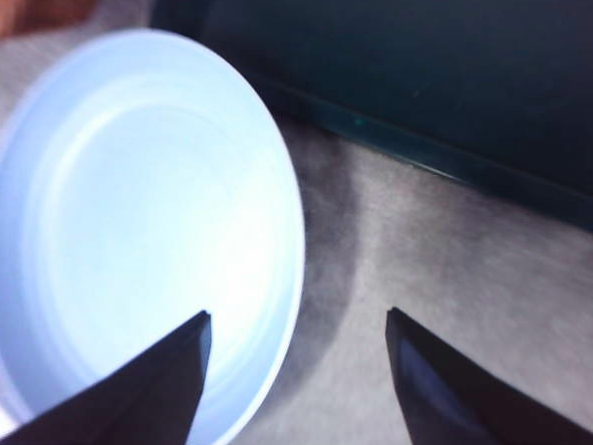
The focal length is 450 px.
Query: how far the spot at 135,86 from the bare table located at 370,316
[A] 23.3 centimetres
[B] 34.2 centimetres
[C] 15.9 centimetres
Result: C
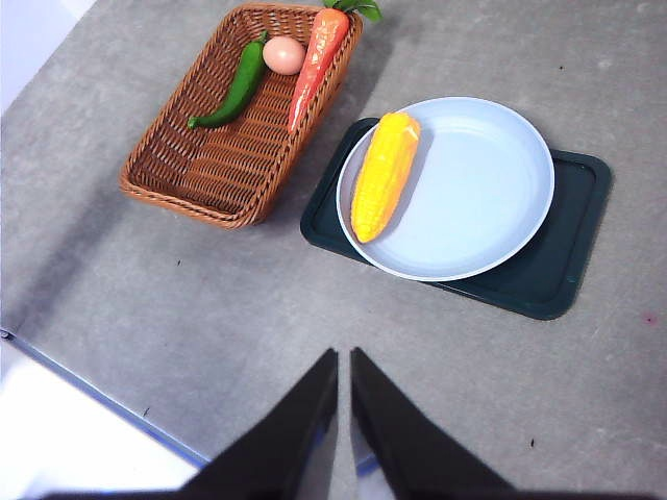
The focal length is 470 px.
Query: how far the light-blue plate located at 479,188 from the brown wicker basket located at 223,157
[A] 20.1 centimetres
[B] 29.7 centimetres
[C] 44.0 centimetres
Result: B
